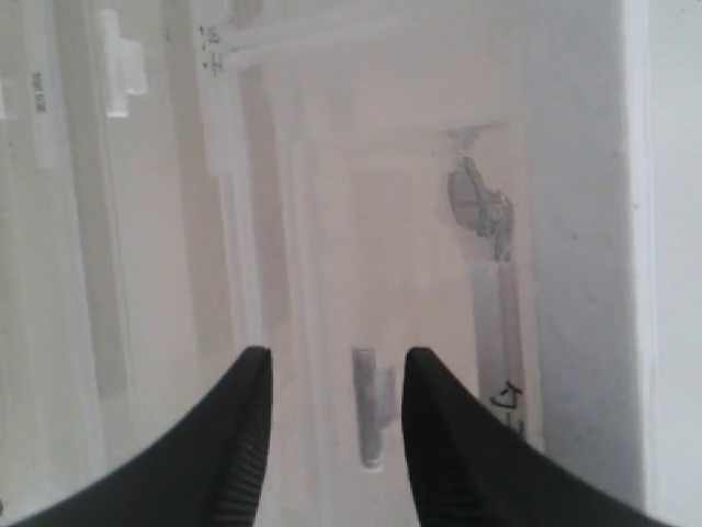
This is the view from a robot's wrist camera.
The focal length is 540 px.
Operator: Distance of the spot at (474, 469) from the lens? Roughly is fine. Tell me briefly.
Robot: Its depth is about 7 centimetres.
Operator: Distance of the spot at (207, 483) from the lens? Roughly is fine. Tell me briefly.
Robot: Its depth is about 7 centimetres.
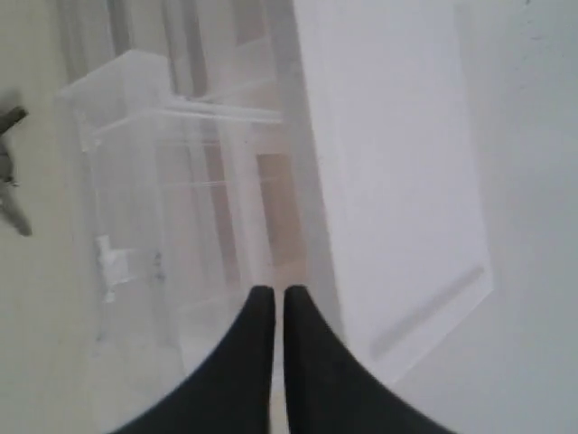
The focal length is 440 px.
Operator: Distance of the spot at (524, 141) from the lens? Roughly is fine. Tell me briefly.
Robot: Its depth is about 47 centimetres.
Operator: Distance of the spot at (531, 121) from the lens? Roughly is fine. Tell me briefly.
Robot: Its depth is about 46 centimetres.
